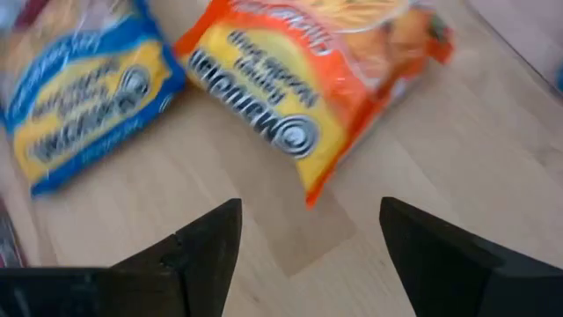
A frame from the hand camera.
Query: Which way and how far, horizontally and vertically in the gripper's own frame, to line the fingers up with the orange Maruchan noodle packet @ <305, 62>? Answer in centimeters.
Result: 0.1cm right, 5.1cm up
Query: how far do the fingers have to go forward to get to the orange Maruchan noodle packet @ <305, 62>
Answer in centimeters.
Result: 5.4cm
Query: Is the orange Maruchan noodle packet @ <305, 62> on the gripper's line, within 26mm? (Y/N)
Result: N
